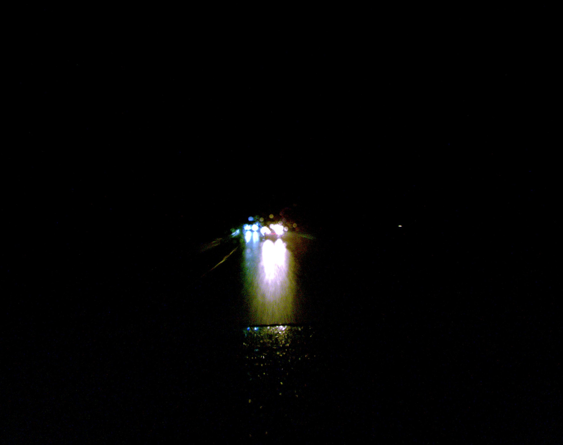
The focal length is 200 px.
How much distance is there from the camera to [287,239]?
17932 millimetres

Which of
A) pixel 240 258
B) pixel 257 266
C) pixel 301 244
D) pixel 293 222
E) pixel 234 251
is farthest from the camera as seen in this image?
pixel 293 222

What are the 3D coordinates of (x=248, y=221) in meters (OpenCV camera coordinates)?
(-11.59, -1.24, 68.00)

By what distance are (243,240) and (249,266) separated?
1161cm

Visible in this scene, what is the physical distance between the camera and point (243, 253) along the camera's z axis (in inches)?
438

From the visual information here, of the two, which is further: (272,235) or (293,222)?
(293,222)

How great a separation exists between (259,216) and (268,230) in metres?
42.3

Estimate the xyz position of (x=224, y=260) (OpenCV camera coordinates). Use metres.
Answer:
(-2.65, 1.64, 9.03)

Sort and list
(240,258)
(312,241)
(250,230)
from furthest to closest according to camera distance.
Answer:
(250,230)
(312,241)
(240,258)

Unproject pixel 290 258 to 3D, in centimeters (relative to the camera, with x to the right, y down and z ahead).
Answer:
(38, 158, 911)

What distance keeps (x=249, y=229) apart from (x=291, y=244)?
2551 centimetres

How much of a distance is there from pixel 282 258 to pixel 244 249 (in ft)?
15.3

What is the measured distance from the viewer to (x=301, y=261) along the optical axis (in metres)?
8.39

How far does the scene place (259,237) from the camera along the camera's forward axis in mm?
21902

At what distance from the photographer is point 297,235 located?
71.6ft

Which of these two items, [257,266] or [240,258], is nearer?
[257,266]

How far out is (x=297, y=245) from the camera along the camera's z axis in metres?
13.7

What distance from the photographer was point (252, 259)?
9.26m

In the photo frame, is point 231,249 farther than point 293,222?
No

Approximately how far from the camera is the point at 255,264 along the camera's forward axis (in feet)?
26.8

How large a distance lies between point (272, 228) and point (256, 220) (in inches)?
1667

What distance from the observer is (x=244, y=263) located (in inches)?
332

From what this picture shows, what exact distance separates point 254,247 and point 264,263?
514cm
